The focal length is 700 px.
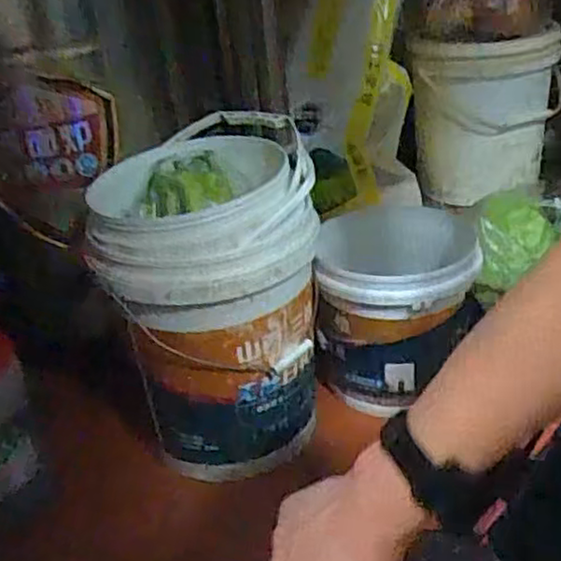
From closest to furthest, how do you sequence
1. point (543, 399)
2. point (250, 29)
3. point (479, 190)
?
point (543, 399) → point (250, 29) → point (479, 190)

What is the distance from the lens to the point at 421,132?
4.432 ft

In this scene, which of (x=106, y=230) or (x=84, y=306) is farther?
(x=84, y=306)

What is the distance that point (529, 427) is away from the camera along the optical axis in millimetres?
390

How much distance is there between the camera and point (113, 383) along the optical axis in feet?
3.58

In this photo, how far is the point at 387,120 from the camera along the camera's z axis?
1275mm

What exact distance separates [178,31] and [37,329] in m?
0.53

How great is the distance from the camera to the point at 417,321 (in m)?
1.03

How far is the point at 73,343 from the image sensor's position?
1.07 m

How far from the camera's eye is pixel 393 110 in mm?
1286

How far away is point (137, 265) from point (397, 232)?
51.2 centimetres

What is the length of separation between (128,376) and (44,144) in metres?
0.37

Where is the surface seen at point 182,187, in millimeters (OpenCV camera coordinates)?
(-127, -121, 910)

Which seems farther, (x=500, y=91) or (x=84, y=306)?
(x=500, y=91)

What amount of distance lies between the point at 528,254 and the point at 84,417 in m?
0.75

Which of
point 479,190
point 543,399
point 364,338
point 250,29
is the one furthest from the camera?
point 479,190

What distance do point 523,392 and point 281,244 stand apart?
522mm

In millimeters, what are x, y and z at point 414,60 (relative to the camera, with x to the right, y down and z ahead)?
(248, -406, 1294)

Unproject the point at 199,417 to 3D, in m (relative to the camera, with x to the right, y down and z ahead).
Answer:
(-0.112, 0.189, 0.962)

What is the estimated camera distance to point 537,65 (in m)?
1.32

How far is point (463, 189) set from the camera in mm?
1418

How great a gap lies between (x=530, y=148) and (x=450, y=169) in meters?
0.16

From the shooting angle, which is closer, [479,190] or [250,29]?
[250,29]
